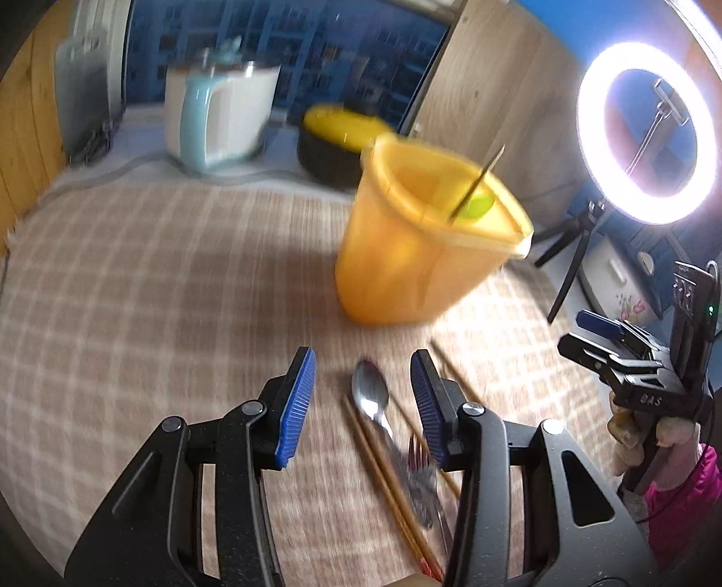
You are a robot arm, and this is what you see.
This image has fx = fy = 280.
Q: Distance from camera: which is greater, the spot at (334, 194) or the spot at (232, 222)?
A: the spot at (334, 194)
Q: Checking: how far is the spot at (452, 422) from my camera right now?
A: 69mm
Q: Which sits closer to the camera, the spot at (473, 417) or the spot at (494, 295), in this frame?
A: the spot at (473, 417)
Q: How far back is the spot at (424, 93) relative to the spot at (320, 384), as seen by the camera?
A: 163mm
Q: Could you tell me how far apart the spot at (320, 384) and the spot at (494, 295) really are?
A: 277mm
